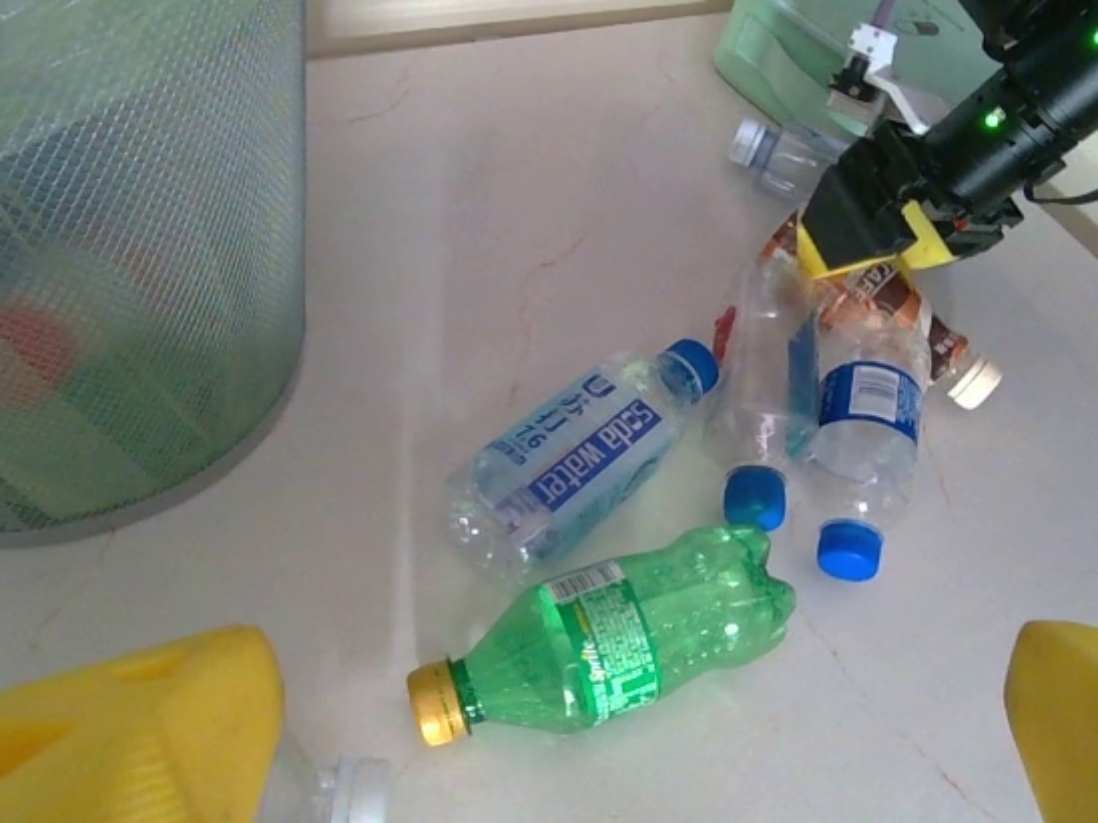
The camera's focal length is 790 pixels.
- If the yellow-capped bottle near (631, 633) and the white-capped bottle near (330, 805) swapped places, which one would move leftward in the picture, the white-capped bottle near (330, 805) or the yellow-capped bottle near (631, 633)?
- The yellow-capped bottle
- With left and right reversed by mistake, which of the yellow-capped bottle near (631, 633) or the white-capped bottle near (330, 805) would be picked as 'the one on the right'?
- The white-capped bottle
